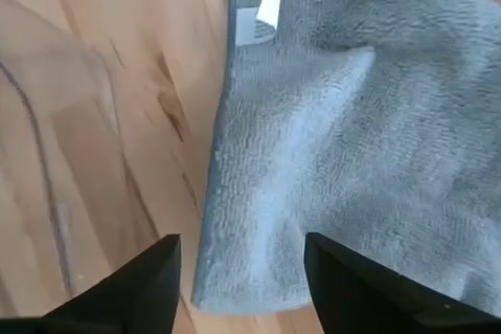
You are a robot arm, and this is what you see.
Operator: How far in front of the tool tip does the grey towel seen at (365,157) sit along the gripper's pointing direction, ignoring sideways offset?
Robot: Approx. 8.4 centimeters.
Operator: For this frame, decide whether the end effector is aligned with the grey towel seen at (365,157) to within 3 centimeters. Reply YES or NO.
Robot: NO
